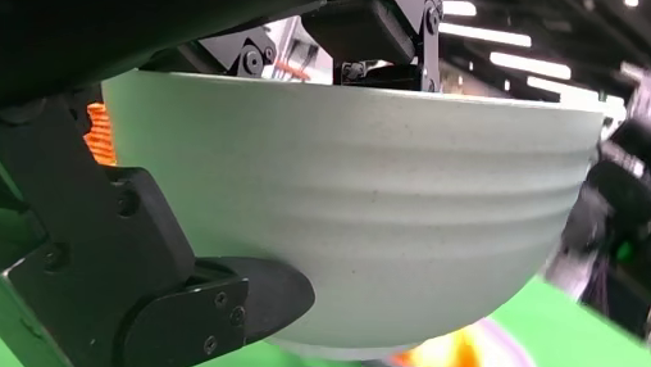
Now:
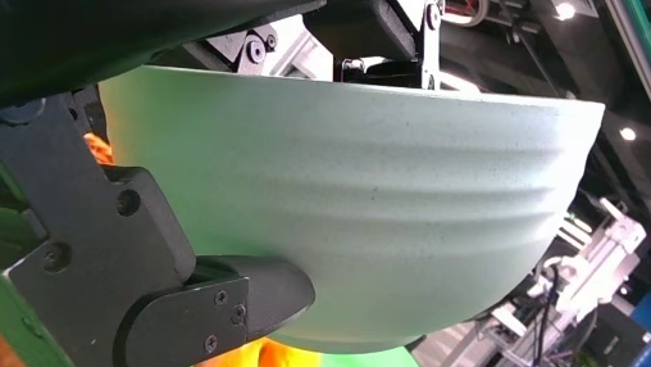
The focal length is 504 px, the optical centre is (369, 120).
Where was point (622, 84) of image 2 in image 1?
out of view
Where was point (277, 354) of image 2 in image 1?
hidden
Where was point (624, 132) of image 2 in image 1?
out of view
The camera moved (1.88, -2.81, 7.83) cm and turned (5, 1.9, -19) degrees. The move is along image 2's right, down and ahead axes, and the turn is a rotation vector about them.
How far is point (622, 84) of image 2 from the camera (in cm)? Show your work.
Same point in image 1: out of view, so can't triangulate
Depth by eye: about 456.7 cm
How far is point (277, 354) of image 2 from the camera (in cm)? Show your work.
Same point in image 1: hidden, so can't triangulate
Depth by eye: about 35.8 cm
